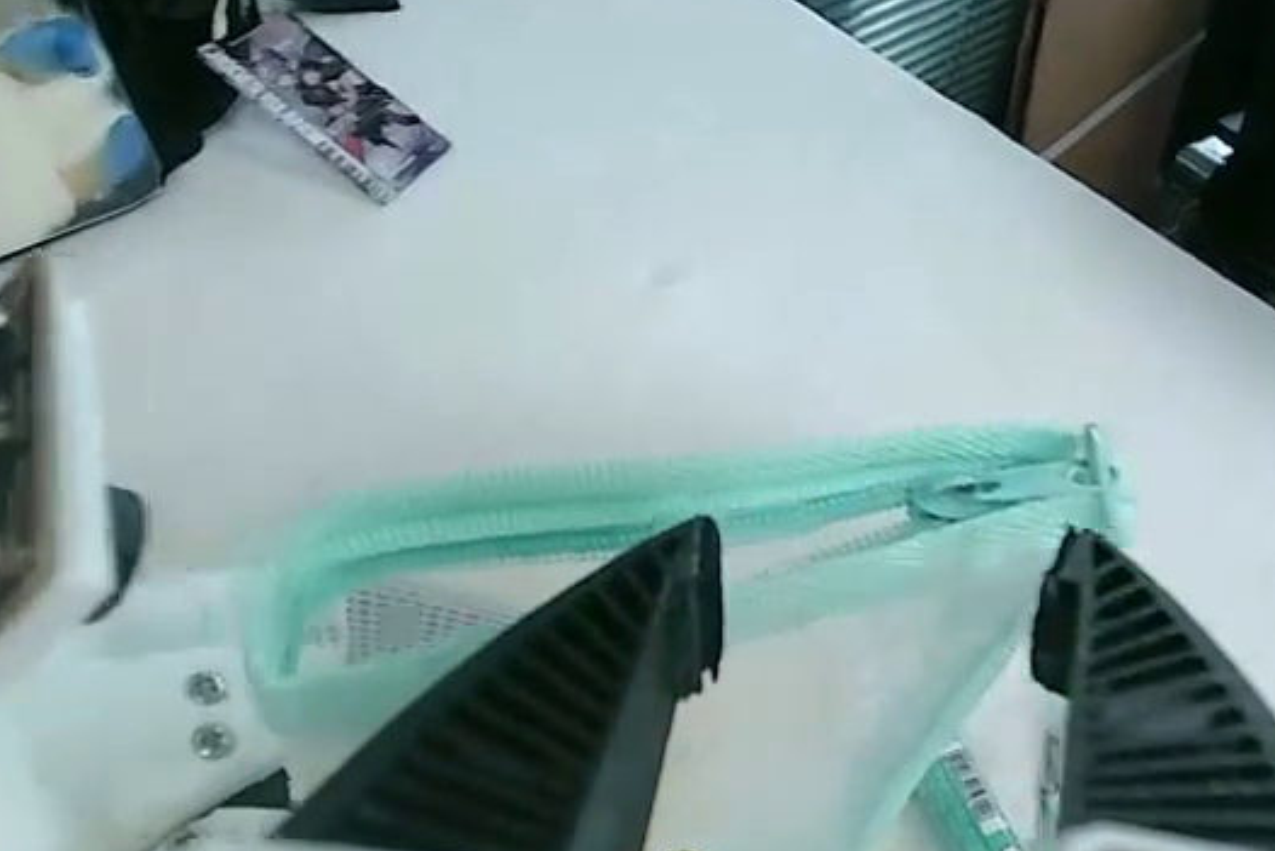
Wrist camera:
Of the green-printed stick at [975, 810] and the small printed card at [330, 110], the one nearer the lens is the green-printed stick.
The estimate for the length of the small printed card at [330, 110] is 90 mm.
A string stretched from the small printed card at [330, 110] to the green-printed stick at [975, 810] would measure 378 mm.
